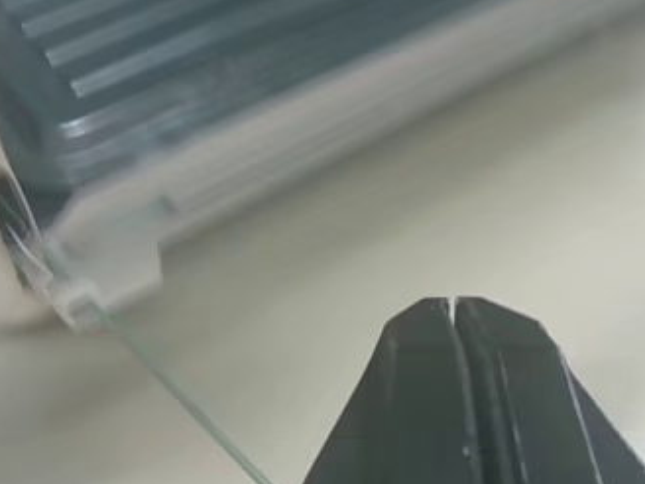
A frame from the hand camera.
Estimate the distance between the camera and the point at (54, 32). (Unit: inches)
9.4
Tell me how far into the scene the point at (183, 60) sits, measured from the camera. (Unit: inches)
9.0
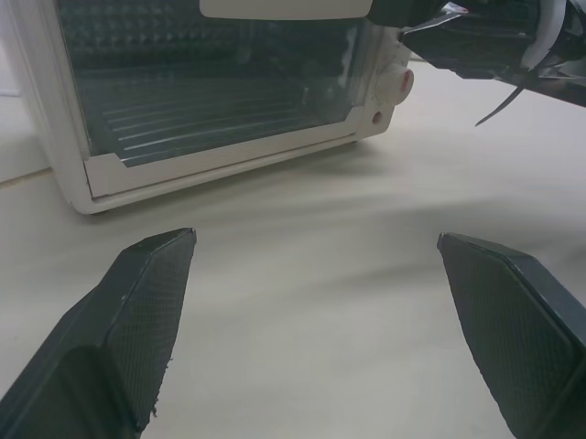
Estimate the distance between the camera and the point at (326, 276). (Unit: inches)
9.2
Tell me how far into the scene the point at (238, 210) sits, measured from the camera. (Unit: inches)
10.9
